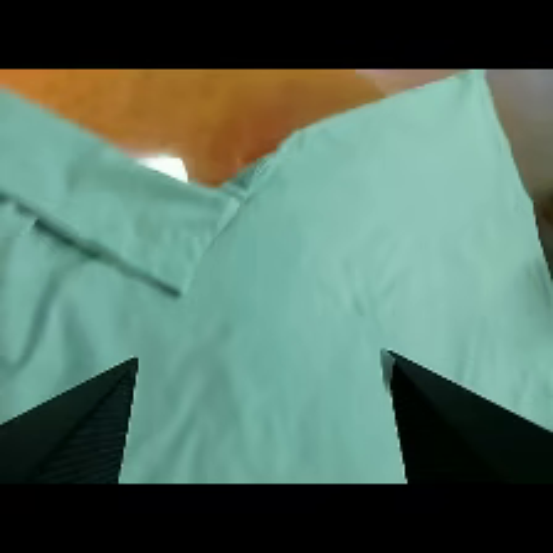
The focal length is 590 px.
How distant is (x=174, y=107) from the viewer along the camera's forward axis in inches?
15.40
